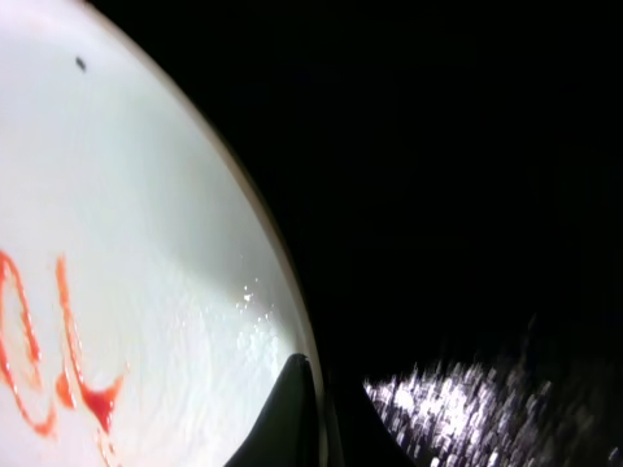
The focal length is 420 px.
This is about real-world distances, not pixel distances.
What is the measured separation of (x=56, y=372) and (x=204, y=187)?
82 mm

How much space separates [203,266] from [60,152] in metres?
0.047

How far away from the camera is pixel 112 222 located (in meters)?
0.107

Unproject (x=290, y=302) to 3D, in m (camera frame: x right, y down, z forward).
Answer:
(-0.005, 0.016, 0.097)

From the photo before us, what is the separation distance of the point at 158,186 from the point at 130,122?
1.6 centimetres

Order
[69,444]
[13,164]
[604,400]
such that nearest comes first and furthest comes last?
[604,400]
[13,164]
[69,444]

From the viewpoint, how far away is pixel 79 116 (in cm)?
10.1

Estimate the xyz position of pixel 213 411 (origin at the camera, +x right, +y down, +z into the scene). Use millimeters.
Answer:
(-27, 48, 114)

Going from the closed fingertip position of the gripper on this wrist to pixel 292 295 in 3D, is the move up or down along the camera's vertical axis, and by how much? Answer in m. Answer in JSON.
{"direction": "up", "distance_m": 0.020}

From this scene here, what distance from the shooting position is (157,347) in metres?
0.113

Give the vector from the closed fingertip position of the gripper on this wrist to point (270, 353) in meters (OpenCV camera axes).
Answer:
(-0.009, -0.005, 0.007)

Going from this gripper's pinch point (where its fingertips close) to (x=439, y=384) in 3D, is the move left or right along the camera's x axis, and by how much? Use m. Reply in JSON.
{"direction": "right", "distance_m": 0.029}

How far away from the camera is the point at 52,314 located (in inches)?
4.76

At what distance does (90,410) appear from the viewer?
127mm

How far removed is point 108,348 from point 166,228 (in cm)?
4.3

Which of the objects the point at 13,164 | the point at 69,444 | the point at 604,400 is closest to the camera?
the point at 604,400

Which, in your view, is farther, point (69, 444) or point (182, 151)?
point (69, 444)

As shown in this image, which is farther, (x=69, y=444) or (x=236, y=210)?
(x=69, y=444)

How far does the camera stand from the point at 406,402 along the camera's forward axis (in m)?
0.096

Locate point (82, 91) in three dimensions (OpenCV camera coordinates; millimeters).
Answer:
(-55, -34, 99)

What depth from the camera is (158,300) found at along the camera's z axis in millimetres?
109

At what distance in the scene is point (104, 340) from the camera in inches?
4.64

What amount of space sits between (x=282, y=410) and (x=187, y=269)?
0.049m

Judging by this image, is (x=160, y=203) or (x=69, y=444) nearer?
(x=160, y=203)

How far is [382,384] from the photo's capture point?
0.097 m

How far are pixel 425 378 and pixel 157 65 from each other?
0.091 meters

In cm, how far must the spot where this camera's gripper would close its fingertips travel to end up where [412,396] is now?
2.4
